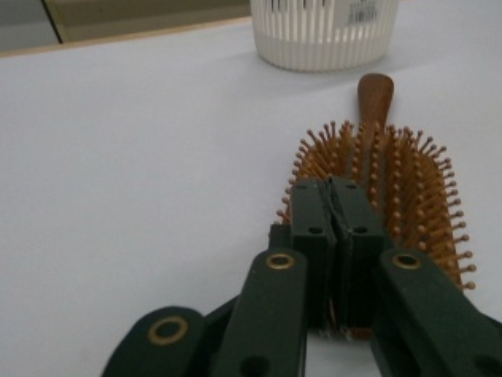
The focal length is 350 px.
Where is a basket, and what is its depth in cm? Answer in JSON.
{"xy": [324, 35], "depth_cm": 31.6}
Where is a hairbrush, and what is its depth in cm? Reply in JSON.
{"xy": [404, 178], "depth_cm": 14.2}
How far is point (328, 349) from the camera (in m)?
0.139
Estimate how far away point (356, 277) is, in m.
0.077
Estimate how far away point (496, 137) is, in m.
0.258
